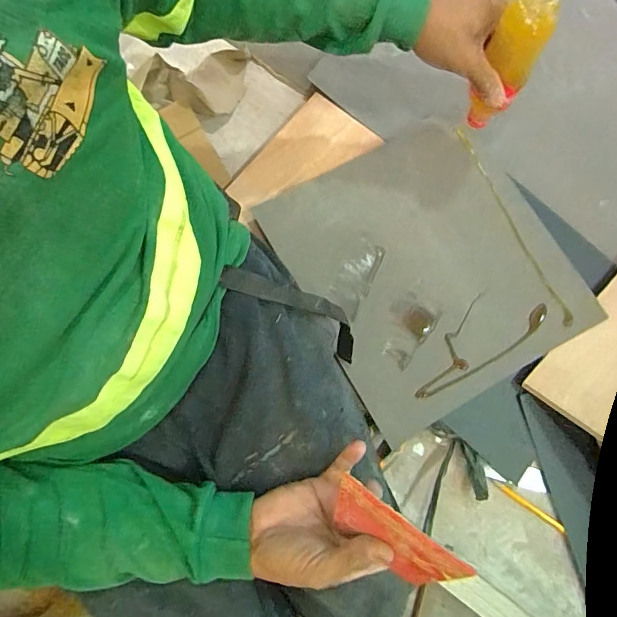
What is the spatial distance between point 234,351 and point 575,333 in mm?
473

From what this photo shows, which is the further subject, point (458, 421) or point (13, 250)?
point (458, 421)

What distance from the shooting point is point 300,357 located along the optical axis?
46.4 cm

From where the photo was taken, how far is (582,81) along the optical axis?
2.411 feet

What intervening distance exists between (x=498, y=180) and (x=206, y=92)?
45.6 centimetres

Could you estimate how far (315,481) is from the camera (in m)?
0.437

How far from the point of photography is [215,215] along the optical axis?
427 mm

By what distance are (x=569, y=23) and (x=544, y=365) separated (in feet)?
1.920

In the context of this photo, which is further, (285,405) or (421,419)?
(421,419)

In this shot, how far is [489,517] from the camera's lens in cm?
58.7

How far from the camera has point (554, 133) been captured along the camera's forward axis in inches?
27.79

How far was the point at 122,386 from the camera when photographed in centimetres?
33.3

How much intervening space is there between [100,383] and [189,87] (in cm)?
49.4

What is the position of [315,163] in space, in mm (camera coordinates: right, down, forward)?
(10, -218, 664)

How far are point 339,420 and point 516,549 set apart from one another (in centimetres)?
32.4

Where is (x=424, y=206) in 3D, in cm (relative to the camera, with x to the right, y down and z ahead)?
(16.7, -14.8, 64.1)

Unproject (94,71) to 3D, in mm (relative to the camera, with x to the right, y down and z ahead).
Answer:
(-110, -121, 227)

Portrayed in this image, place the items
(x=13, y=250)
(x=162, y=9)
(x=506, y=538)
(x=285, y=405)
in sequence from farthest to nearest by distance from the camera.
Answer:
(x=506, y=538) → (x=285, y=405) → (x=162, y=9) → (x=13, y=250)

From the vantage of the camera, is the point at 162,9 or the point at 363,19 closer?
the point at 162,9

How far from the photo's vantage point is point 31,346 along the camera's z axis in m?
0.272

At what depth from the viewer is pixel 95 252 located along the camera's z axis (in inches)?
10.95

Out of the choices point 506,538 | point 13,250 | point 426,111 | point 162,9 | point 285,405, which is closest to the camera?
point 13,250

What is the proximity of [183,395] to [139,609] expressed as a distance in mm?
197
